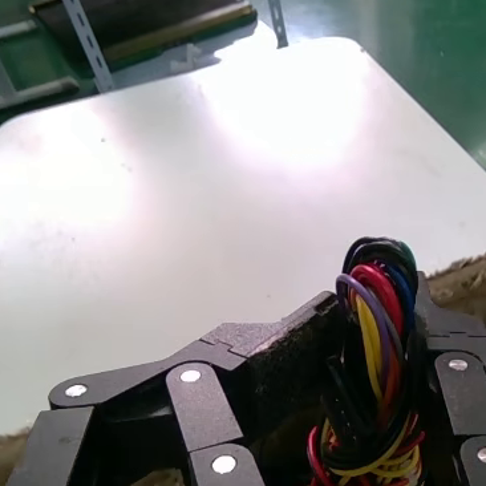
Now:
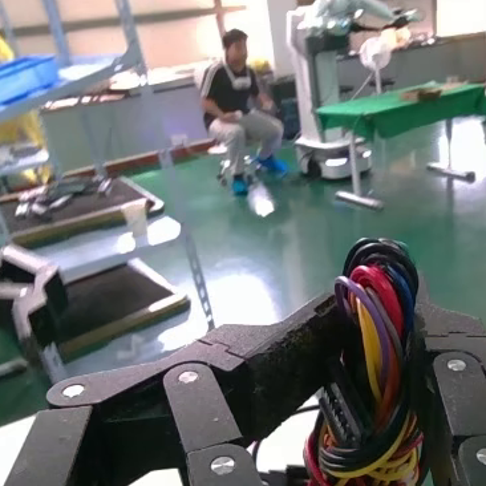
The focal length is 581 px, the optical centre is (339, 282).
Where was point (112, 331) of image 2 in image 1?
[164, 39]
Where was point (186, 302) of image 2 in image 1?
[251, 12]
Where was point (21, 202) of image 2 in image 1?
out of view
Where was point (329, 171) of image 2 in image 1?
out of view
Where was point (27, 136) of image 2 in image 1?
out of view
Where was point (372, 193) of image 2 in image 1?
out of view
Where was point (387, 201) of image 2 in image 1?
out of view
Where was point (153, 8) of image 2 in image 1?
out of view
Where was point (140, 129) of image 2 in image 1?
out of view
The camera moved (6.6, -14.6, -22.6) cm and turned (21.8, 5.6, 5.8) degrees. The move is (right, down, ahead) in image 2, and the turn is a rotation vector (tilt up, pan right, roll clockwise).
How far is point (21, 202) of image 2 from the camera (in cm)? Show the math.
In image 1: out of view, so can't triangulate
Depth by eye ~ 213.7 cm
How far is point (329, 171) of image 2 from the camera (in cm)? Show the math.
In image 1: out of view, so can't triangulate
Depth by eye ~ 480.3 cm
